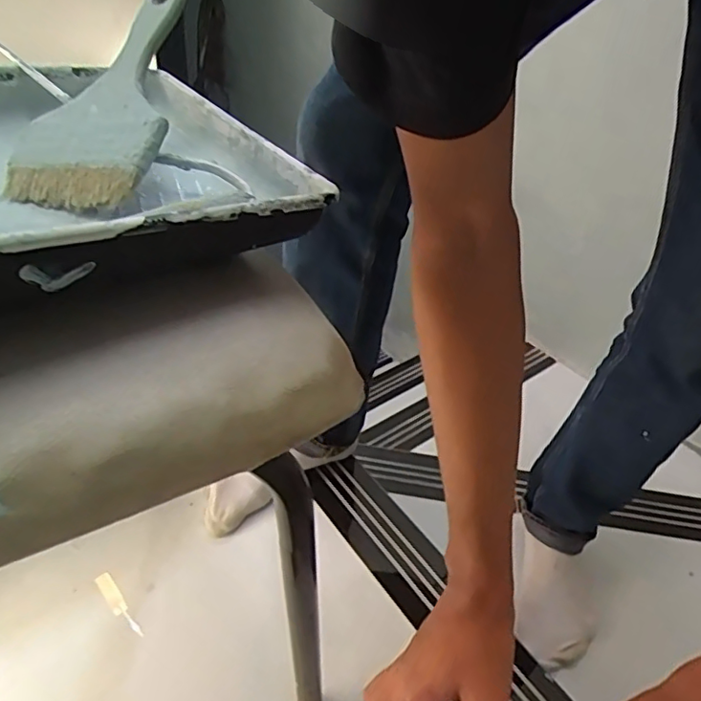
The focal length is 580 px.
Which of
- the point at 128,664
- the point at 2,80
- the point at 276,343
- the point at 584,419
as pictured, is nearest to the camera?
the point at 276,343

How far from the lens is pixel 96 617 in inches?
26.28

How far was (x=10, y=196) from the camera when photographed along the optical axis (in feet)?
1.10

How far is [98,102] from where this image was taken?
34.8cm

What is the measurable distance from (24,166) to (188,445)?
0.21 metres

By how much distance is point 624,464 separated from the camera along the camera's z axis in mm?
698

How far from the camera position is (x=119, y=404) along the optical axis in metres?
0.26

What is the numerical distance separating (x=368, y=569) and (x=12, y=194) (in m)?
0.59

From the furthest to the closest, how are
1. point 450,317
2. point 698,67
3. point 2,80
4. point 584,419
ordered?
point 584,419, point 698,67, point 2,80, point 450,317

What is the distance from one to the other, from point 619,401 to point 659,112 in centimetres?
45.5

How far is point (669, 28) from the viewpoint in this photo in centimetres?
77.2

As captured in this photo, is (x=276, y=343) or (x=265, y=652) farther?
(x=265, y=652)

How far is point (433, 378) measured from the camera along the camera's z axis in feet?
1.34

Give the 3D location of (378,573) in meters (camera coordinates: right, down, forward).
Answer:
(0.035, 0.282, 0.742)

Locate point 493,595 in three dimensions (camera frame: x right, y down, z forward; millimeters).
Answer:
(98, 167, 401)

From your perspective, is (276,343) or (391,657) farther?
(391,657)

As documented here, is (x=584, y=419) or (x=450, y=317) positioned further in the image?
(x=584, y=419)

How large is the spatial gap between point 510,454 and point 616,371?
0.34 m

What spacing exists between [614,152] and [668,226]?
1.147ft

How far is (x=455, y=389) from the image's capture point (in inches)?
15.62

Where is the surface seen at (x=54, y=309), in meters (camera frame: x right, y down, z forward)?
(-0.134, -0.019, 0.260)

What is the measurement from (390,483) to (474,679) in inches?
22.24

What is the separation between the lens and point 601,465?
71.0 centimetres
